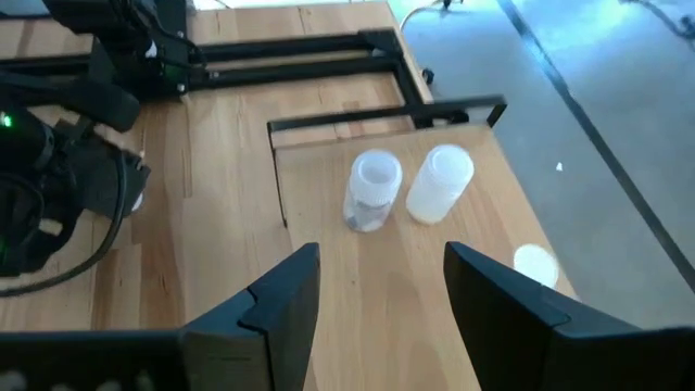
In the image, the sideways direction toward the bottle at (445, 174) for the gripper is right.
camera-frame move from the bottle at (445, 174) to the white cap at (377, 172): 4.5 cm to the left, 0.1 cm up and 0.6 cm back
